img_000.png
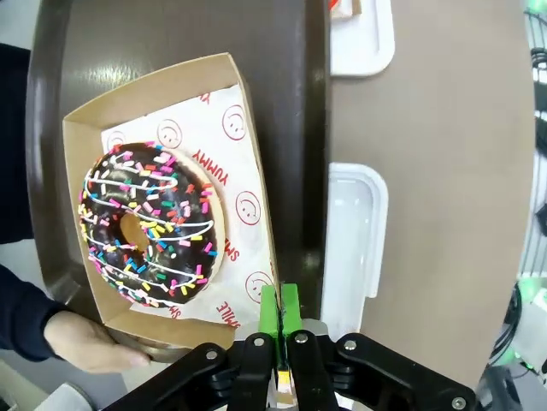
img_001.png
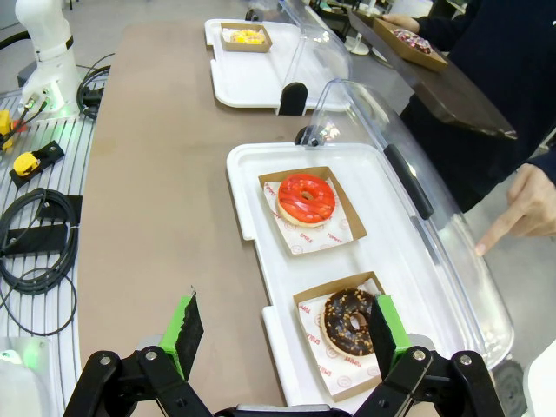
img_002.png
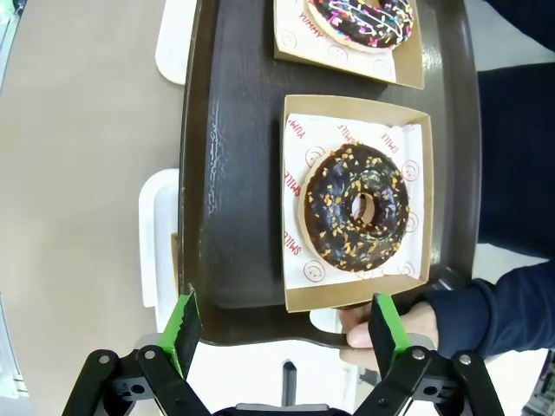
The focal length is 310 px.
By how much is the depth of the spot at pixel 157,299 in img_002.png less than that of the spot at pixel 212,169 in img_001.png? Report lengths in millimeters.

128 mm

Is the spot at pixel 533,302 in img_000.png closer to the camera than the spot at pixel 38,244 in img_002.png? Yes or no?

no

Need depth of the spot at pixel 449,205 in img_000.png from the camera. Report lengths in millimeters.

382 mm

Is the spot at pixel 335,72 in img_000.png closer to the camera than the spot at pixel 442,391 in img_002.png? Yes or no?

no

